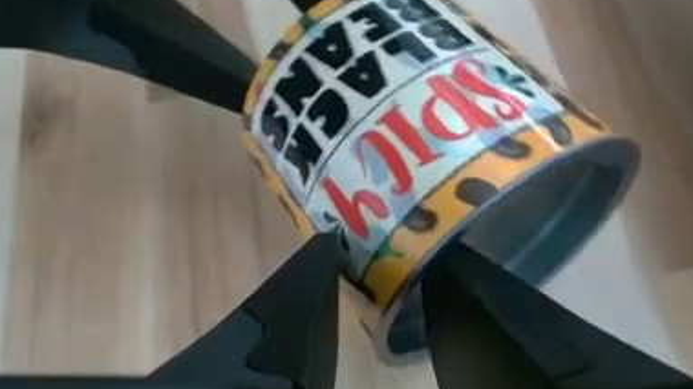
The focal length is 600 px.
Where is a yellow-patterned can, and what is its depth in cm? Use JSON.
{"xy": [423, 147], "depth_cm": 9.9}
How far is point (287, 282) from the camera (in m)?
0.083
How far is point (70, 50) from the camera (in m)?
0.123
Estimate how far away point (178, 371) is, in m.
0.060
